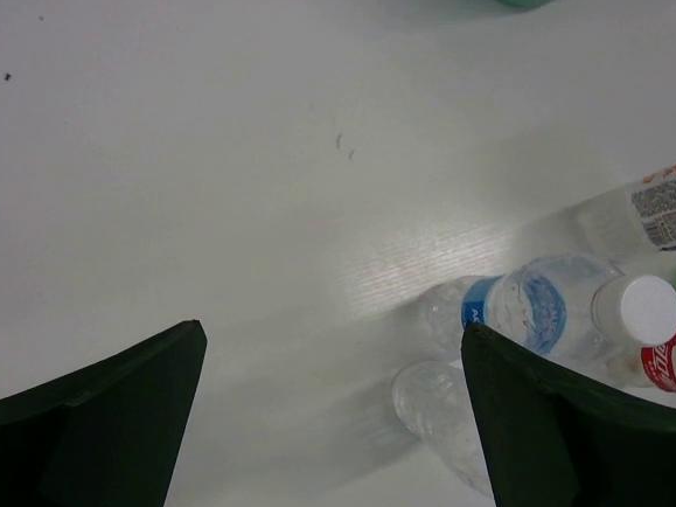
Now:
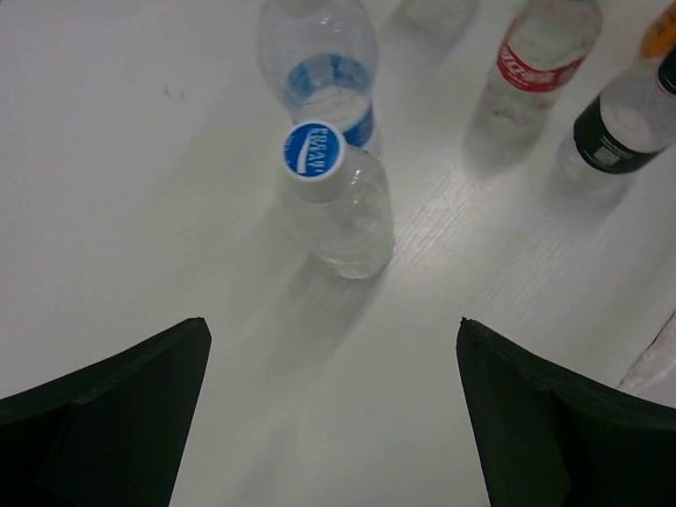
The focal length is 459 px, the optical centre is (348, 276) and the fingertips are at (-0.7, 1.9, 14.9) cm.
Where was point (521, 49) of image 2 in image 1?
out of view
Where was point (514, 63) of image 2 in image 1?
[663, 363]
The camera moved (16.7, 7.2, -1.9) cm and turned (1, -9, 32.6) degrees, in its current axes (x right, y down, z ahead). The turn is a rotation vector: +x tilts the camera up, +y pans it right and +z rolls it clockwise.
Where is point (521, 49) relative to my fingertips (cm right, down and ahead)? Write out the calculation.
In image 1: out of view, so can't triangulate
Depth by eye ≈ 30.7 cm
Right of the camera ≈ 11.7 cm
Down from the camera ≈ -15.3 cm
From the fingertips = (right, down, depth) - fingertips = (11.7, -15.3, 30.7) - (-0.7, 1.9, 14.9) = (12.4, -17.2, 15.8) cm
Between the fingers? no
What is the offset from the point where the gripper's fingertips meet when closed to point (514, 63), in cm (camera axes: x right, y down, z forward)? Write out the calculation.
In image 1: (663, 363)
Lens distortion: small
With the camera's turn undone = (663, 363) rotated by (-1, 9, -32.6) degrees = (779, 152)
Shift in x = 779 - 514 = 265 px
Pixels from centre = 779 - 348 = 431 px
Depth = (focal length · move right - pixels from centre · move ahead) / shift = (459 · 16.7 - 431 · (-1.9)) / 265 = (7665.3 - (-818.9)) / 265 = 8484.2 / 265 = 32.0 cm
Right of the camera ≈ 11.7 cm
Down from the camera ≈ -15.0 cm
From the fingertips = (right, down, depth) - fingertips = (11.7, -15.0, 32.0) - (-0.7, 1.9, 14.9) = (12.4, -16.9, 17.1) cm
Between the fingers? no
